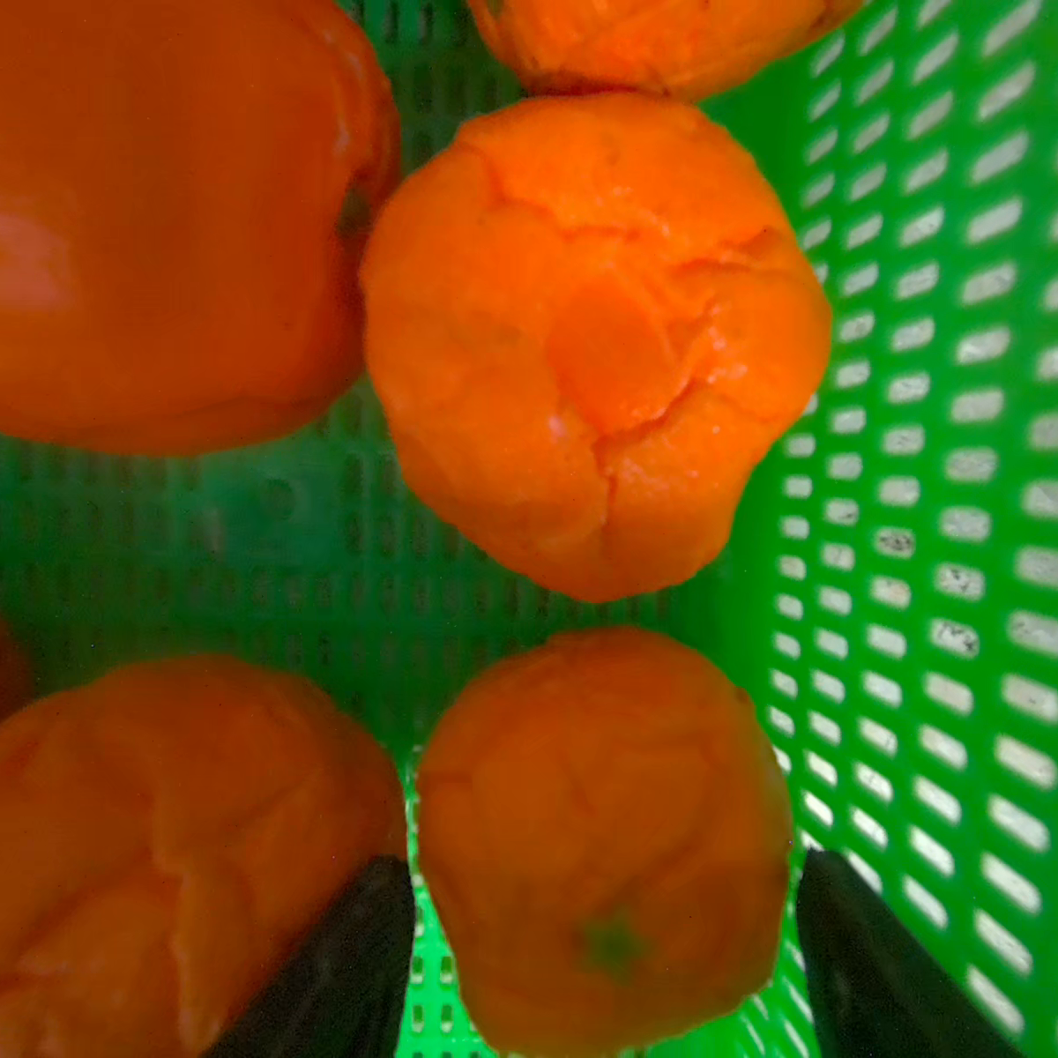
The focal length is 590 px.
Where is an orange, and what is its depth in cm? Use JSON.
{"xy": [606, 844], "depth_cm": 8.5}
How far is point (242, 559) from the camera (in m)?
0.12
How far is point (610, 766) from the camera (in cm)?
8.8
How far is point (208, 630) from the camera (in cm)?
12.7
